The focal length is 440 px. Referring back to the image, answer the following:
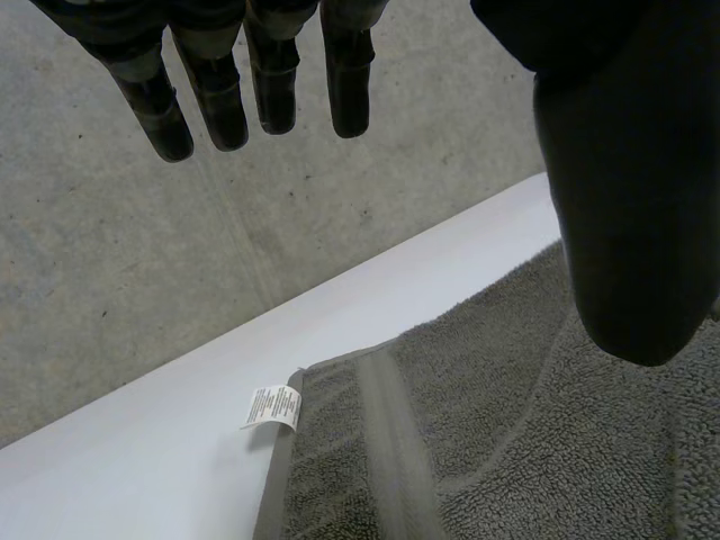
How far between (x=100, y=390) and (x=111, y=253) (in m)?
0.184

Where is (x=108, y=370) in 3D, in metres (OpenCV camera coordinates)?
(-0.339, 0.130, 0.588)

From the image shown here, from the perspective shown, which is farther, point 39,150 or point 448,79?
point 448,79

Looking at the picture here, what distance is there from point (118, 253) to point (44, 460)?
255 mm

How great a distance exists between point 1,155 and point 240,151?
283 mm

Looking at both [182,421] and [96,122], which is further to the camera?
[96,122]

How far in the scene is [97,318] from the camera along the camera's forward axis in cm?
57.8

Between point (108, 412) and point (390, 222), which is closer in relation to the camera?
point (108, 412)

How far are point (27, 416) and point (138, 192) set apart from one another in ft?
1.032

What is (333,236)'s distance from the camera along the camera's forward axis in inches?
28.90

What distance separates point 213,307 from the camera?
2.129 feet

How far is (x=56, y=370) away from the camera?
560 millimetres

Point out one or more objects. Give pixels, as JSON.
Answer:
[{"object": "white care label", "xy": [272, 407]}]

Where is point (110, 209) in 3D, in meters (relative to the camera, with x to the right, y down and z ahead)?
(-0.328, -0.084, 0.575)

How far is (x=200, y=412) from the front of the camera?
1.520ft

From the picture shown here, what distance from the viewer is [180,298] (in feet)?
2.053

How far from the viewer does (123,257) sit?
1.924 ft

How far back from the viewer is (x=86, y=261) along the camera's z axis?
22.29 inches
